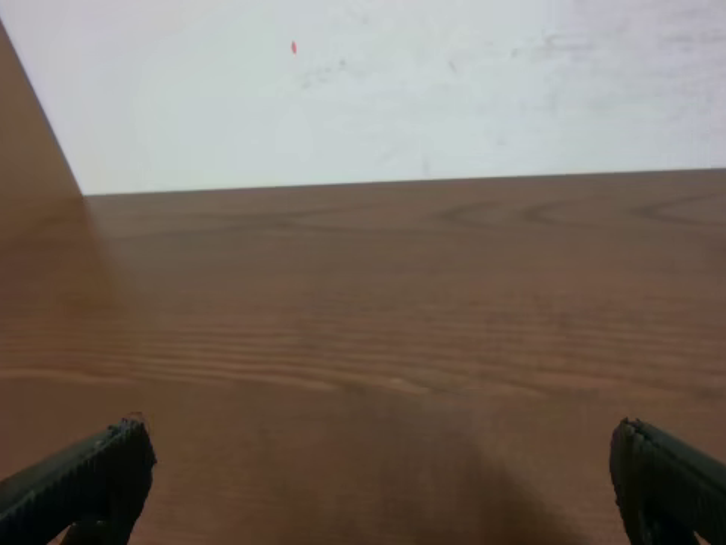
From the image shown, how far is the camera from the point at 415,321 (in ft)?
1.269

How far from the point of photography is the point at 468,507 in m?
0.252

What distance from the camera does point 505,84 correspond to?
1.727 ft

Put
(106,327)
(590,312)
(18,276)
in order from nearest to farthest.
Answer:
(590,312), (106,327), (18,276)

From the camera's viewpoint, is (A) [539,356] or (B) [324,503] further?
(A) [539,356]

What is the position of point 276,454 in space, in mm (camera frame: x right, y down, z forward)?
(-52, 110, 298)

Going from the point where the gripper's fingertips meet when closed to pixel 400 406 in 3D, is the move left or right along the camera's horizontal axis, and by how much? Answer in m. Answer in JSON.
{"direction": "right", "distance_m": 0.023}

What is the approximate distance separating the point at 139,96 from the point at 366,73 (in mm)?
291

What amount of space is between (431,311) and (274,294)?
0.471ft

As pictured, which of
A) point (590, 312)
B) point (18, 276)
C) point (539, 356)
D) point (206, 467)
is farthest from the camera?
point (18, 276)

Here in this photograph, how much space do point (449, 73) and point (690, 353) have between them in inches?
14.38

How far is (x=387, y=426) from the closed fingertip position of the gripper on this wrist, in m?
0.218

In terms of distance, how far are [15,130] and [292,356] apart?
0.513 metres

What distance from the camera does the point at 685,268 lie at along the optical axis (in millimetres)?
397

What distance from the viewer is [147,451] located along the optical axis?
0.099 metres

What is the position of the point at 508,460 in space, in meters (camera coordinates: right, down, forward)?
(0.082, 0.105, 0.272)

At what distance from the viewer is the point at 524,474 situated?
0.264m

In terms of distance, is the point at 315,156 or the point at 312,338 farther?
the point at 315,156

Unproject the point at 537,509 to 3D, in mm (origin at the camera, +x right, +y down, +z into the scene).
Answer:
(89, 121, 247)

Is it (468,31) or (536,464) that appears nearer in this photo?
(536,464)

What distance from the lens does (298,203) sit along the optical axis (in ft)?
1.978

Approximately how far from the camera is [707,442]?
0.868 feet

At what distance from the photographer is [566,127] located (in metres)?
0.540

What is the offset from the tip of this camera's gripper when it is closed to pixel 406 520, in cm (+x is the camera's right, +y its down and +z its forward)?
(2.1, 9.4, 15.6)

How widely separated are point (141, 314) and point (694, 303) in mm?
457

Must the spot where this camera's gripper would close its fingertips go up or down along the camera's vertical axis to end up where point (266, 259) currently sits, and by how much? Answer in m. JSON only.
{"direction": "up", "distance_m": 0.047}

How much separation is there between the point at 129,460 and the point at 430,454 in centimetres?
22.1
